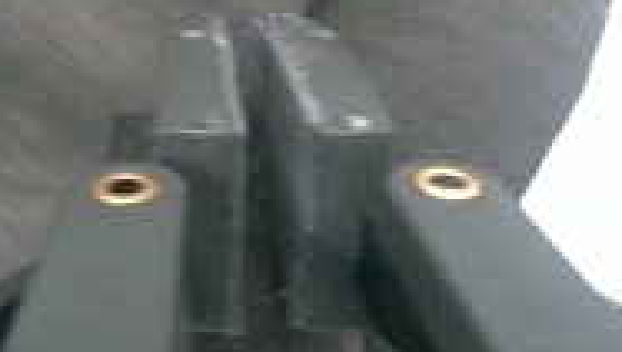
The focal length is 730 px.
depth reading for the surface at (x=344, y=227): 86 mm
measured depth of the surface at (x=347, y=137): 81 mm
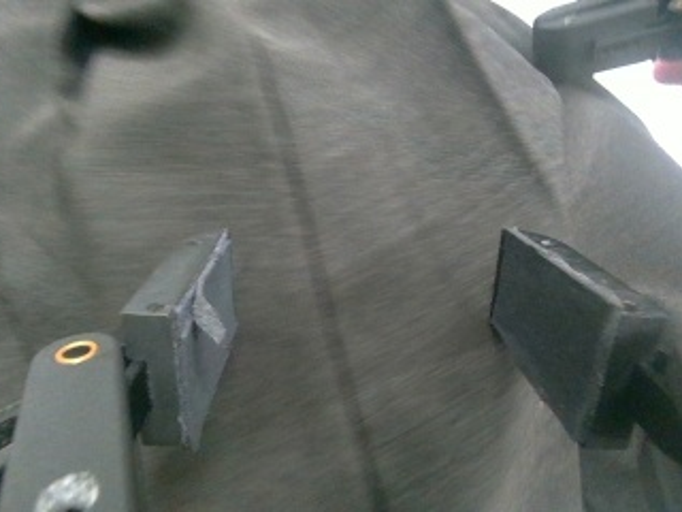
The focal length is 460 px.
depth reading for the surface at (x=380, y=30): 196 mm
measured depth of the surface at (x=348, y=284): 131 mm
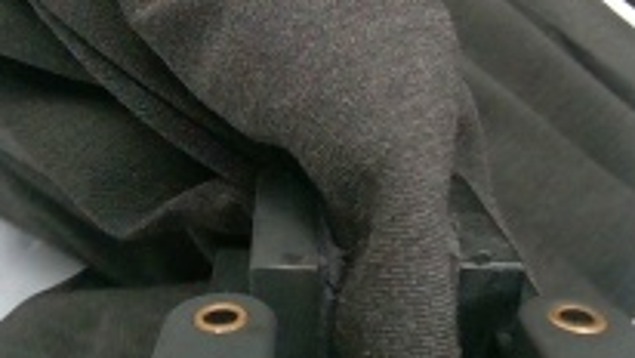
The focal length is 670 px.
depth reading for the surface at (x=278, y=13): 95 mm
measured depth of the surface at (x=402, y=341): 79 mm
